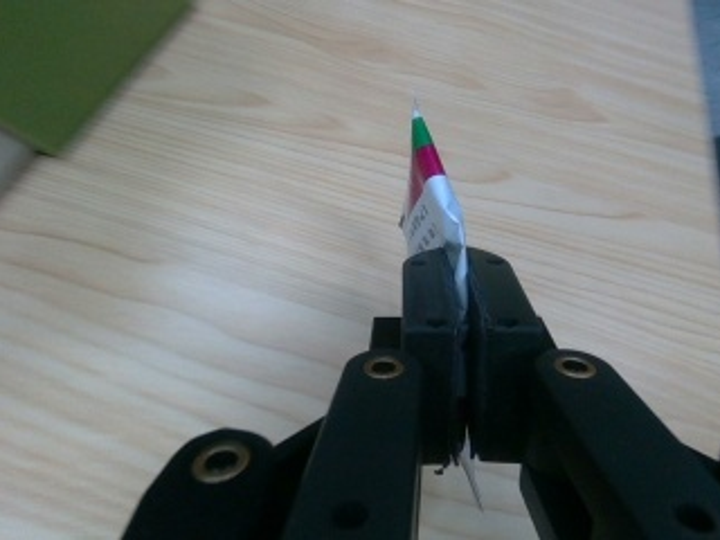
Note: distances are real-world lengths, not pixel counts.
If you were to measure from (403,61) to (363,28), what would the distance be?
33mm

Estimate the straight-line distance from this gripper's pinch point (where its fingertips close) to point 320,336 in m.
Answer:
0.07

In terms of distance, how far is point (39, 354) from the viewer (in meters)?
0.16

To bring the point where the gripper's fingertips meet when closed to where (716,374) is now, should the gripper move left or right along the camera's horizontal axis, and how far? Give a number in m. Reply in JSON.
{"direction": "right", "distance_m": 0.123}

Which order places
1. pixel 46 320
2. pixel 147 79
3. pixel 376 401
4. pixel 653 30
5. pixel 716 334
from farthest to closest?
pixel 653 30
pixel 147 79
pixel 716 334
pixel 46 320
pixel 376 401

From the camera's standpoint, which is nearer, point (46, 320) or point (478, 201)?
point (46, 320)

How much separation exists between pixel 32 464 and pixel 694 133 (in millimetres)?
326

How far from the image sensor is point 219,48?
0.817ft

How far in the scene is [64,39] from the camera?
18.6 centimetres

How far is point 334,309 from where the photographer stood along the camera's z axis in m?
0.18

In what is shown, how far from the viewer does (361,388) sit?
6.7 centimetres

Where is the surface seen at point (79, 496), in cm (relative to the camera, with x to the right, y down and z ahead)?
(-7.8, 6.4, 14.4)

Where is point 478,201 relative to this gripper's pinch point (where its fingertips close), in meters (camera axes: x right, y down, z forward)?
(0.034, -0.037, 0.103)

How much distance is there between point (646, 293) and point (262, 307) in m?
0.16

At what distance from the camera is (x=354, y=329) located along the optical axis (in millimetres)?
177

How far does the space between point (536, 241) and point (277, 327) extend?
0.375 feet

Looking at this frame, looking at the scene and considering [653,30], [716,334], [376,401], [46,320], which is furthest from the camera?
[653,30]

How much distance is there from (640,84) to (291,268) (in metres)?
0.23

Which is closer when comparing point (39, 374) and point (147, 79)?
point (39, 374)

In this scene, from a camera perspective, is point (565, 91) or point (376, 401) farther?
point (565, 91)

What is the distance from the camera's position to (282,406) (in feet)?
0.53

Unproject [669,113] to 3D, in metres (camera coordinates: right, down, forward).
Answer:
(0.176, -0.089, 0.262)

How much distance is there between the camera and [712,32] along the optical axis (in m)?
1.54

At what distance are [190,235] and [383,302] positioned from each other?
78mm

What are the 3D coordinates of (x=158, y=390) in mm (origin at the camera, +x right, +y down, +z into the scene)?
(-63, 38, 161)

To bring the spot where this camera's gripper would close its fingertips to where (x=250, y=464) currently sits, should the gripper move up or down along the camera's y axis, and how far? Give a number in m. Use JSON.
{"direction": "down", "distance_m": 0.016}

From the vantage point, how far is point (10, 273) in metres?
0.18
